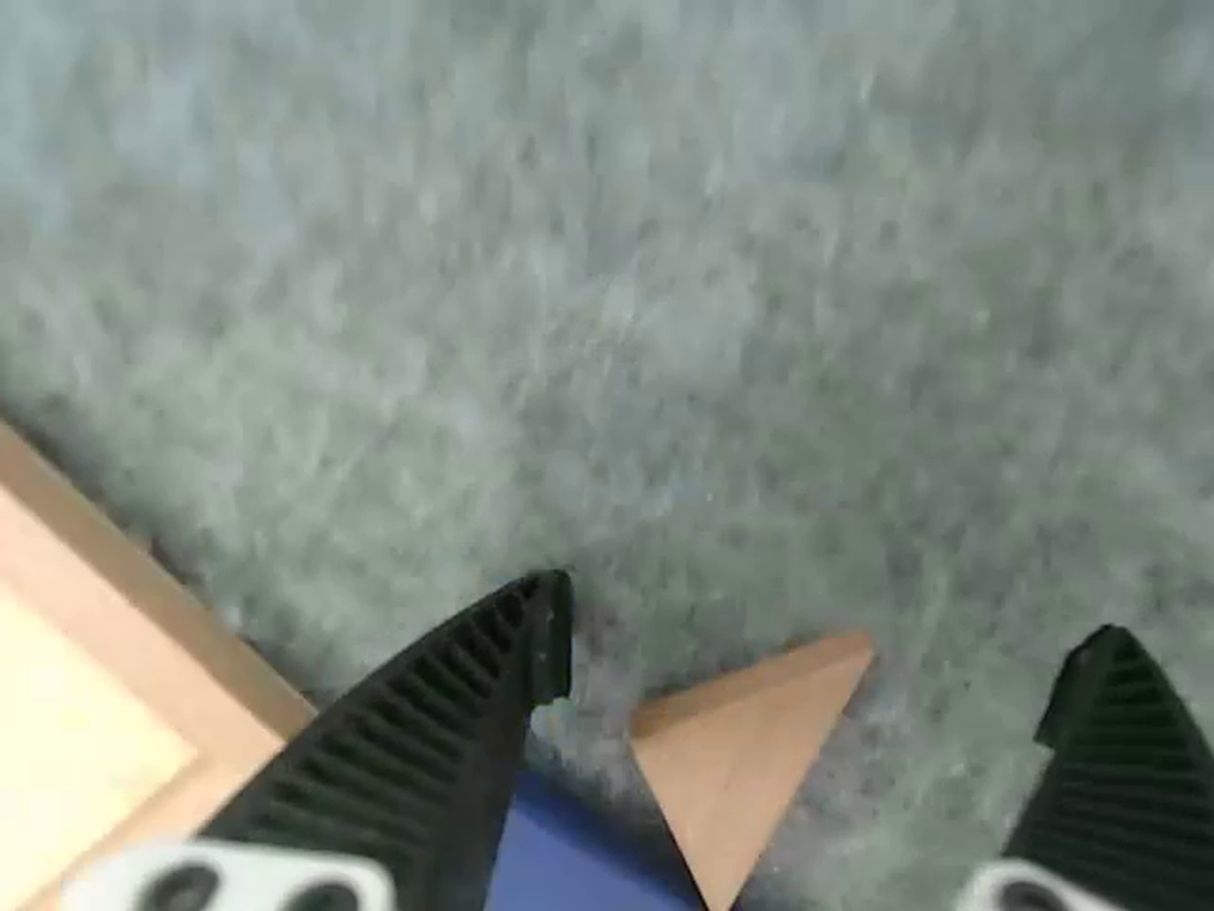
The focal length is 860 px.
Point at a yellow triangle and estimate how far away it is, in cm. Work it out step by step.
Pixel: (727, 748)
Opposite edges: (659, 700), (800, 780)
Span in pixels = sqrt((800 - 659)^2 + (780 - 700)^2) = 162 px
Actual span: about 2.4 cm
Depth = focal length * actual span / span in pixels = 860 * 2.4 / 162 = 12.7 cm
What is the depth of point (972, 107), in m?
0.106
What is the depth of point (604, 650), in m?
0.124
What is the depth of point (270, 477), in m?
0.116
